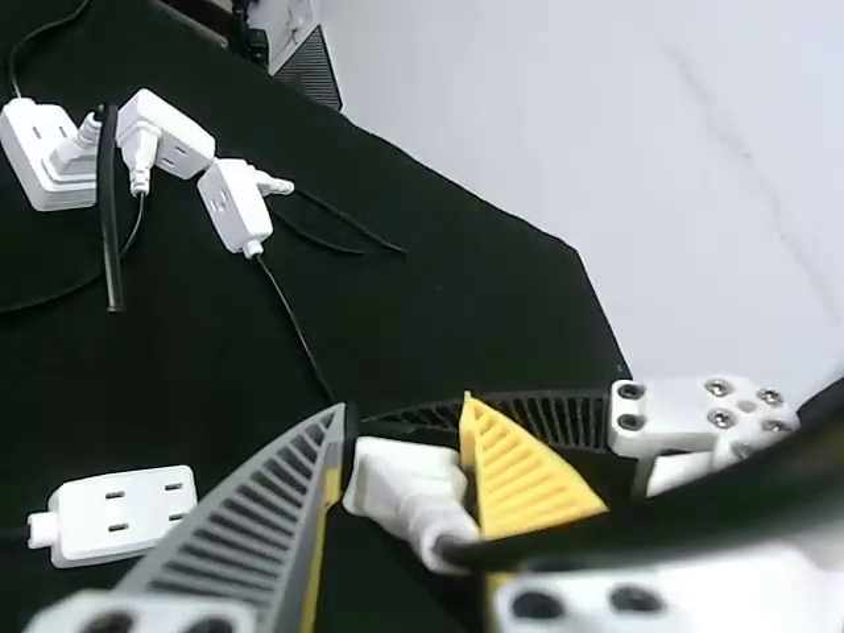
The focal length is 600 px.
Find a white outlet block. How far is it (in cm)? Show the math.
Location: (114, 513)
Endpoints: (105, 475), (119, 558)
Apparent size = √((119 − 105)² + (558 − 475)²) = 84 px
Real size ≈ 3.0 cm
Distance = focal length × real size ÷ apparent size = 600 × 3.0 ÷ 84 = 21.4 cm
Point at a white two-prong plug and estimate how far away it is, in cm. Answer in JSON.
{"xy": [396, 485], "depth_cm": 10.3}
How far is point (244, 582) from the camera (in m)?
0.08
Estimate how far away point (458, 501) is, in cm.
10.0
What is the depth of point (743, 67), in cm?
71.4
